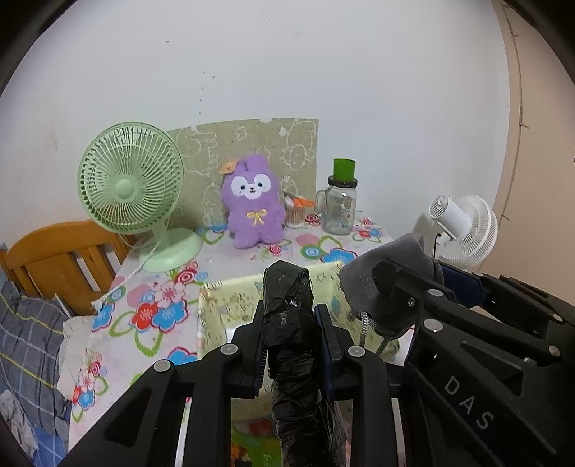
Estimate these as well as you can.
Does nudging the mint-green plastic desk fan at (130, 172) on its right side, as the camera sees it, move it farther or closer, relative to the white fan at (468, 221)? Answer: farther
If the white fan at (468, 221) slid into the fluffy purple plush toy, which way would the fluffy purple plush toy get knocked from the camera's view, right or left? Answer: left
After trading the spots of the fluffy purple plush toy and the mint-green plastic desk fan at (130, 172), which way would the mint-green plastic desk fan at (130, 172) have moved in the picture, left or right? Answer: right
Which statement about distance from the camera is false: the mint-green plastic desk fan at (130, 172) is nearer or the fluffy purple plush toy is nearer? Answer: the fluffy purple plush toy is nearer
